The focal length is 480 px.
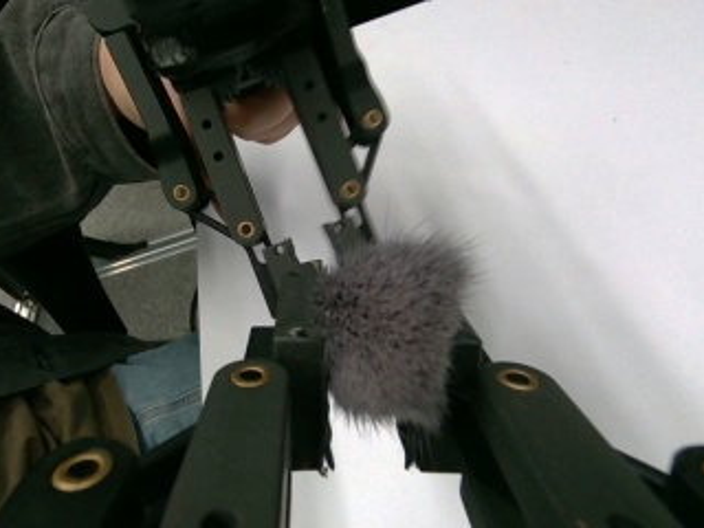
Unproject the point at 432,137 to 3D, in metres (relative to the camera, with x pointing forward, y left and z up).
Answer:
(0.352, -0.057, 0.091)

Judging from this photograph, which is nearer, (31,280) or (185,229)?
(31,280)

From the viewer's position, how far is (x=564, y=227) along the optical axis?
279 mm

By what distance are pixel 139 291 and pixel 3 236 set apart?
3.184ft

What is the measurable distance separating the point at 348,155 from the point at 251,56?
4.3 centimetres

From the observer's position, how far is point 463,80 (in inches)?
15.13

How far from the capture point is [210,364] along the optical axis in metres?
0.274

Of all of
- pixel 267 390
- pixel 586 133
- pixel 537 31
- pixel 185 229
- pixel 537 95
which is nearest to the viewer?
pixel 267 390

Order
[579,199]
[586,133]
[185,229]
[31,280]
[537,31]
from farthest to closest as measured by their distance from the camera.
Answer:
[185,229] → [31,280] → [537,31] → [586,133] → [579,199]

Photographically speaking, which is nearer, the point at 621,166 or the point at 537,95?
the point at 621,166

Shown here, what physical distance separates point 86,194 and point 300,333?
0.274 meters

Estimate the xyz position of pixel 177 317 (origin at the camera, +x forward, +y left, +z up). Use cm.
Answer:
(114.0, 43.0, -13.2)

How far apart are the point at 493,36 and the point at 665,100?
147mm

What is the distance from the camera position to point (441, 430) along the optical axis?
0.258 feet

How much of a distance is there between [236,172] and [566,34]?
13.68 inches

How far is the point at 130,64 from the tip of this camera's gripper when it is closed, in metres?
0.101

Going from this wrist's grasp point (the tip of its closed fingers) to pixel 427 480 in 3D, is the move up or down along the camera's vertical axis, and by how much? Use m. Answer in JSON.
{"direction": "down", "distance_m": 0.088}

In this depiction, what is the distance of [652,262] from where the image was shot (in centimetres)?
25.4

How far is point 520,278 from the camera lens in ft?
0.871

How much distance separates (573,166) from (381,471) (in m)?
0.215

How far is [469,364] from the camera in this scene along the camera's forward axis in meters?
0.076

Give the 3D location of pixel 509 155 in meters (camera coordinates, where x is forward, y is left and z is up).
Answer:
(0.324, -0.102, 0.072)

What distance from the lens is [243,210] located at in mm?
152

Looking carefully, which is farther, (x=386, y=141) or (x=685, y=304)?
(x=386, y=141)

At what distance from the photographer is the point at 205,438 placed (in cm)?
5.7

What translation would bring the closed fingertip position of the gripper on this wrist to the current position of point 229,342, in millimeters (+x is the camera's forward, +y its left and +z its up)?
(168, 71, -40)

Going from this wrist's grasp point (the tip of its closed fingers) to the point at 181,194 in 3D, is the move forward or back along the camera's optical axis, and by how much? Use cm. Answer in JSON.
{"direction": "forward", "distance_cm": 4.1}
